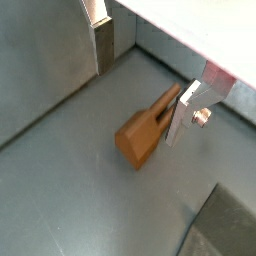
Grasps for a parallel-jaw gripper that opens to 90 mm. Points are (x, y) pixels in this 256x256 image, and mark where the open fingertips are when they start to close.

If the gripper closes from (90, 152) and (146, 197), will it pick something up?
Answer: No

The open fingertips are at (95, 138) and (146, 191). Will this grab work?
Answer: No

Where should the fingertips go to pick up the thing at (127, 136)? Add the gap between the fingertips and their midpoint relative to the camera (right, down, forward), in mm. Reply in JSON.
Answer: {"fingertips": [[117, 125], [160, 159]], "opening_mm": 64, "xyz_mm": [16, 12, 198]}

